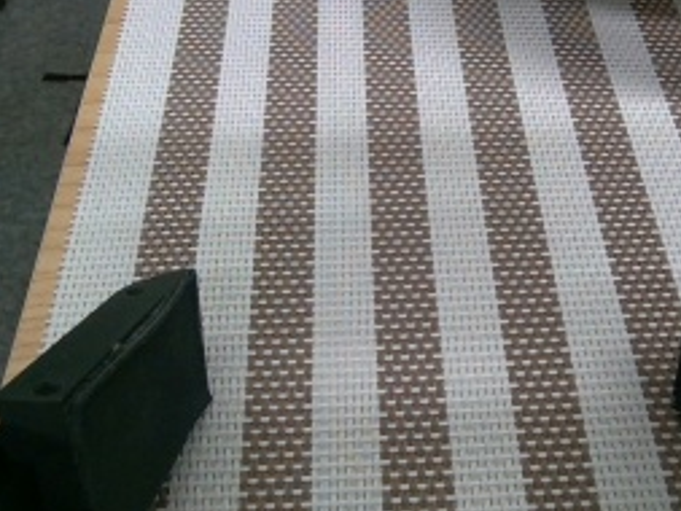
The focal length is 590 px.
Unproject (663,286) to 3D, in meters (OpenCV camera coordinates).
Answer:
(0.061, 0.006, 0.104)

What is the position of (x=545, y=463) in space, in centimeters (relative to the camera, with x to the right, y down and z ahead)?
(3.3, 3.4, 9.1)

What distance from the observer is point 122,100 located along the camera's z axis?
13.7 centimetres

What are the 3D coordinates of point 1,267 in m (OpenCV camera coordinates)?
(-0.495, 0.018, 0.899)

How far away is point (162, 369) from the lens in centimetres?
7.7

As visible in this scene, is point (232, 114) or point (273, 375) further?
point (232, 114)

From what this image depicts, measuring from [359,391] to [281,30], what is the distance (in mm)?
92

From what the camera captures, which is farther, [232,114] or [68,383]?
[232,114]

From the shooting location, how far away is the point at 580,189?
4.58 inches

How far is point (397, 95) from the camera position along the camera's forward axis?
0.132m

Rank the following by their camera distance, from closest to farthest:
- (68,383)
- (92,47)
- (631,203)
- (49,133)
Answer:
(68,383) → (631,203) → (49,133) → (92,47)

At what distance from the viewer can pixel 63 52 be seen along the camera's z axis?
3.679 ft

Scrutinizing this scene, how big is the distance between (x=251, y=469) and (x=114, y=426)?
3.4cm

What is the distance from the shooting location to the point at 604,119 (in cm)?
12.5

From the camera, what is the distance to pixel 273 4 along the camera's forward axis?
0.494 ft

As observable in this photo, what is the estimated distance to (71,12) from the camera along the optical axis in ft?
3.859

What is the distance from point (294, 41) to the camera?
5.63 inches

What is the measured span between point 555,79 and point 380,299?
0.069m

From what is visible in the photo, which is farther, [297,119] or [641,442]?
[297,119]

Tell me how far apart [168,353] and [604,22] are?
0.128 metres

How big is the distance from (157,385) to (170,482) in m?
0.027

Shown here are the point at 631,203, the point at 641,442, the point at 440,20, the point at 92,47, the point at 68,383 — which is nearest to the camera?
the point at 68,383
